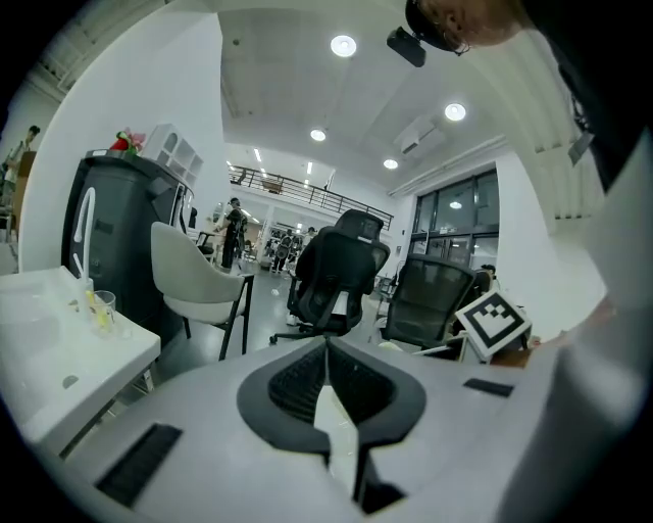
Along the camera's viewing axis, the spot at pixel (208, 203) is 2.69 m out.
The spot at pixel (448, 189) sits 4.21 m from the camera.
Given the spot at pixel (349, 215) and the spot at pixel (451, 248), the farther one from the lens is the spot at pixel (451, 248).
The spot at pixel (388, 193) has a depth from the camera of 6.35 m.
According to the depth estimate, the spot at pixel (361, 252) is 0.96 m from the camera.
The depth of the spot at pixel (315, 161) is 5.45 m.
